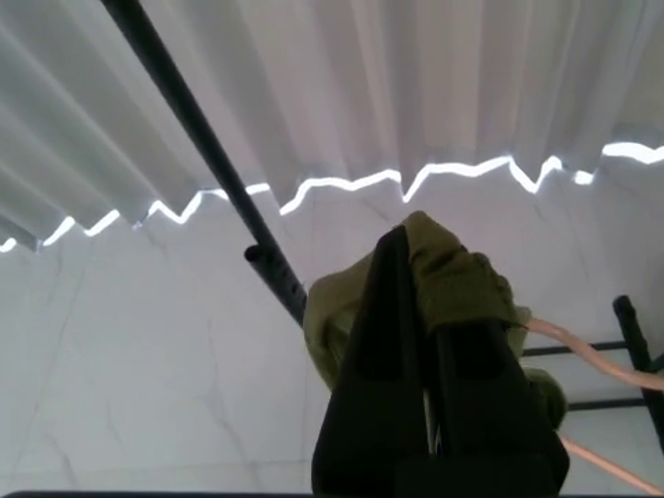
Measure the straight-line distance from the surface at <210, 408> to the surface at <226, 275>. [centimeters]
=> About 41.2 cm, straight-line.
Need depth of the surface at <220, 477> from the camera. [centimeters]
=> 115.7 cm.
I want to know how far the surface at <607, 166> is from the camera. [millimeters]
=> Looks like 1372 mm.
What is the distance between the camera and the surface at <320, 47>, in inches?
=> Approximately 44.2 in.
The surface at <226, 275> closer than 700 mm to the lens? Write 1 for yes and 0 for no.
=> 0
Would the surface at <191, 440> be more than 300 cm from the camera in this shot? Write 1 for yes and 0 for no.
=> 0
